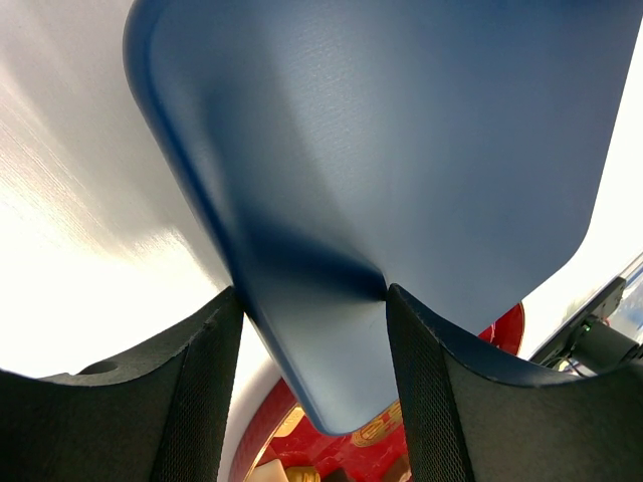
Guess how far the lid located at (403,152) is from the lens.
about 13.0 cm

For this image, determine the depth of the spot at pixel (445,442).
about 7.8 cm

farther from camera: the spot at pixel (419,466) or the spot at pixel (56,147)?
the spot at pixel (56,147)

